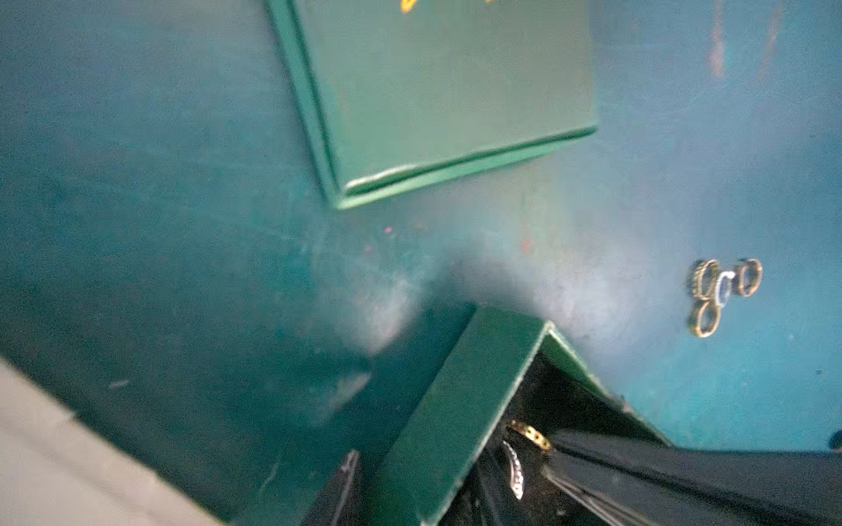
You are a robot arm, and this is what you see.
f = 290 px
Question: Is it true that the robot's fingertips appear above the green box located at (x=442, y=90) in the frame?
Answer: no

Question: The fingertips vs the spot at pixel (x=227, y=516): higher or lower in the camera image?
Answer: higher

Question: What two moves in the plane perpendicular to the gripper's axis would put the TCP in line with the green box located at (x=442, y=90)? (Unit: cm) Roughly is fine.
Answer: 1 cm right / 9 cm up

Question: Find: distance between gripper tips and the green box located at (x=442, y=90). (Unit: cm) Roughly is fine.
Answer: ~10 cm

